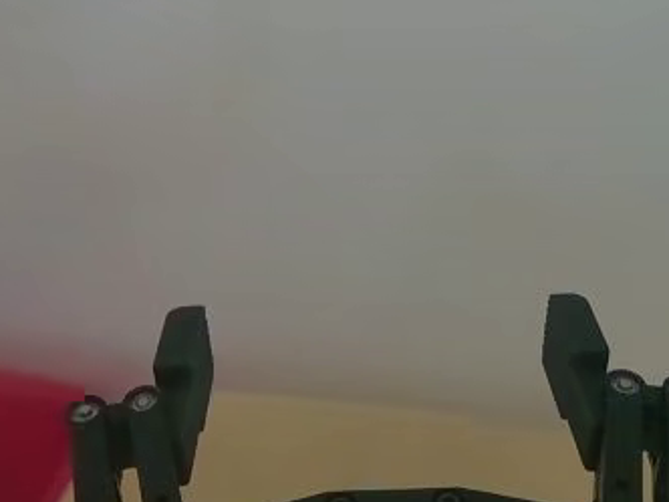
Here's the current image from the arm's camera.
the surface at 399,309 or the surface at 647,85 nearer to camera
A) the surface at 399,309
B) the surface at 647,85
Answer:
B) the surface at 647,85
If I'm looking through this camera, how far away is the surface at 156,434?
A) 14.6 centimetres
B) 29.7 centimetres
Answer:
A) 14.6 centimetres
Judge whether the surface at 240,373 lies more than 60 centimetres away from the camera.
A) Yes
B) No
Answer:
B) No
Does the surface at 21,289 sit beyond the 80 centimetres mark from the camera?
A) No
B) Yes
Answer:
A) No
From this vantage point, how far off is the surface at 168,242?
A) 20.8 centimetres
B) 132.5 centimetres
C) 71.5 centimetres
D) 38.6 centimetres
Answer:
D) 38.6 centimetres
Can you tell how far the surface at 321,428 is from the camera?
A) 8.9 centimetres
B) 38.5 centimetres
C) 18.5 centimetres
Answer:
B) 38.5 centimetres
